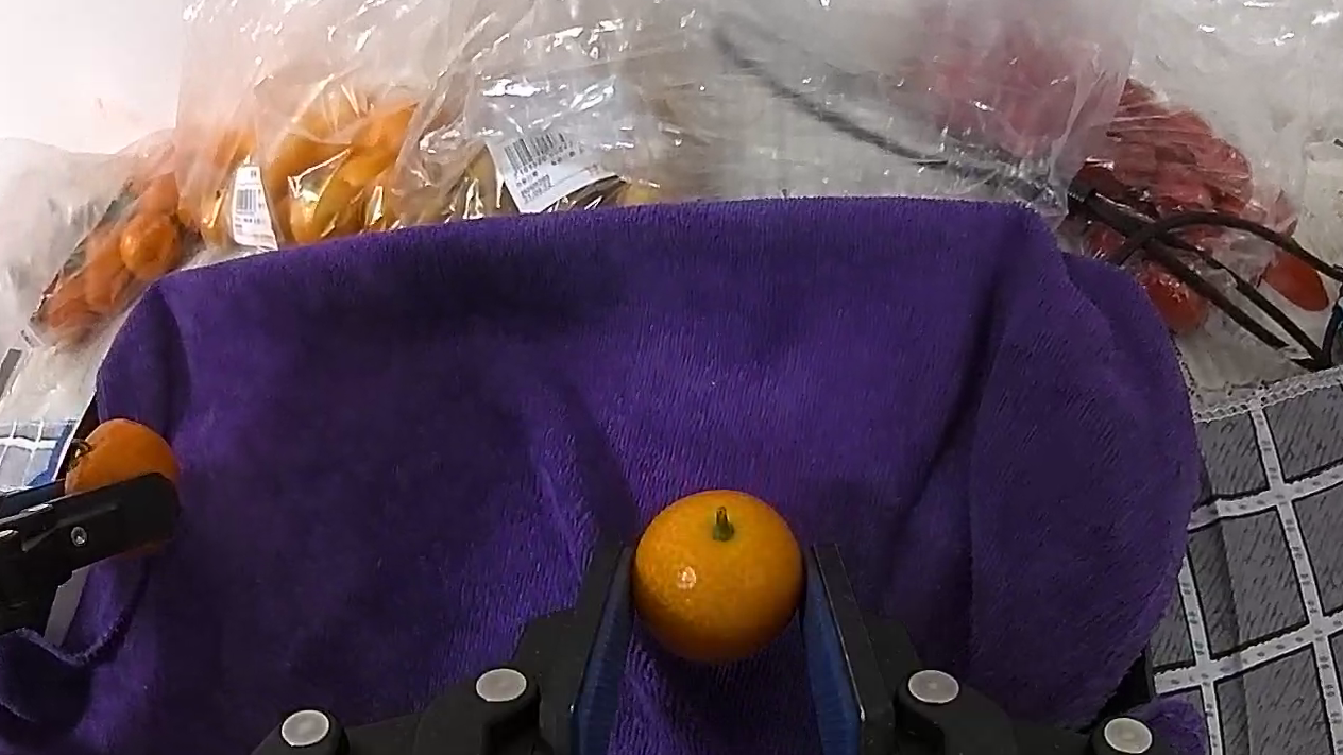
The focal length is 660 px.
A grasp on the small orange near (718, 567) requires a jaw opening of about 2.9 cm.
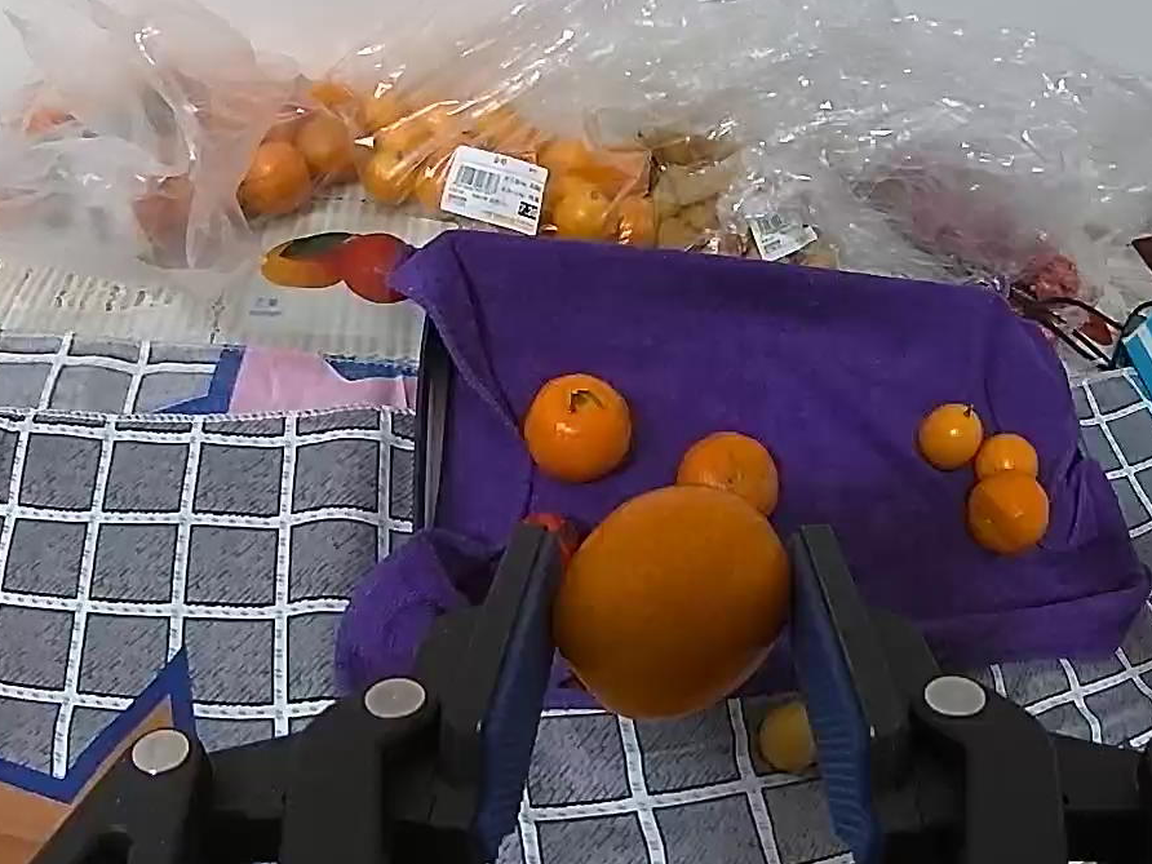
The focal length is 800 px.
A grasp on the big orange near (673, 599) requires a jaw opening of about 3.4 cm.
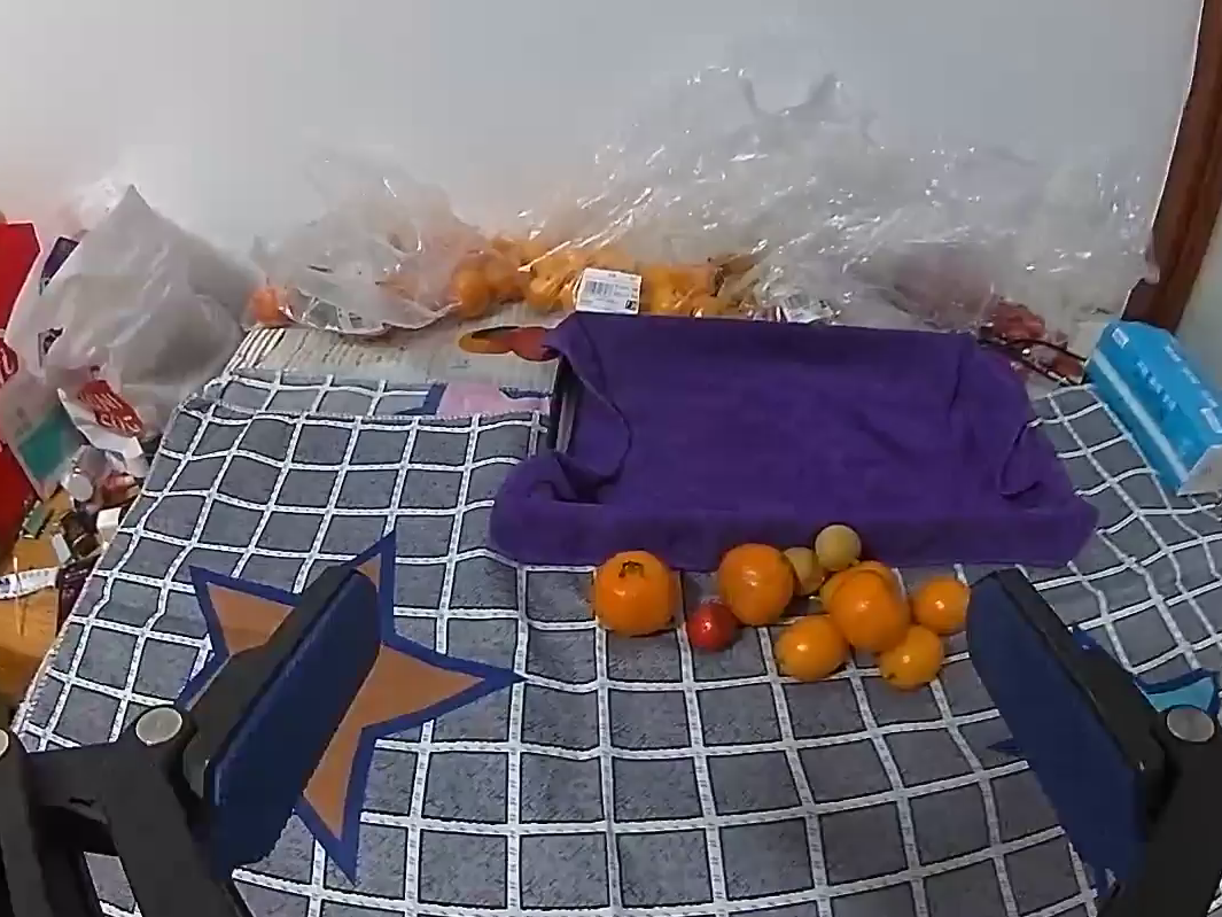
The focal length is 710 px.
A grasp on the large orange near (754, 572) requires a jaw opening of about 3.7 cm.
